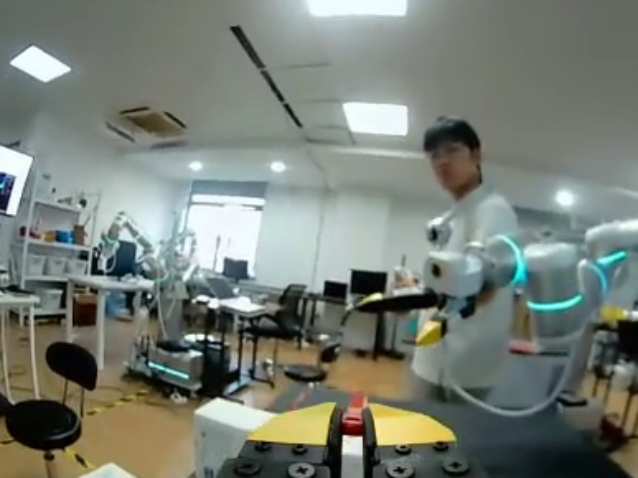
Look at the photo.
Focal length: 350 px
**Question:** Distance from camera: which is greater, point (213, 165) or point (139, 379)?
**Answer:** point (213, 165)

**Question:** So how far away from us is point (114, 304) in this picture, in centimetres? No need to be exact.
**Answer:** 465 centimetres

**Question:** Which of these is closer to the viewer: point (154, 157) or point (144, 137)?
**Answer:** point (144, 137)

**Question:** Estimate how far point (144, 137) lies from point (213, 165) in the physical scene. Use centimetres. No need to be exact.
**Answer:** 124 centimetres

**Question:** Between point (154, 157) and point (114, 304), what's the distance, in centimetres? No need to be exact.
**Answer:** 233 centimetres

**Question:** Point (279, 81) is how far from the camera, in centimetres? No need to be exact.
**Answer:** 282 centimetres

**Question:** So is point (444, 114) further from the camera than 600 centimetres, would you say? Answer yes or no.
**Answer:** no

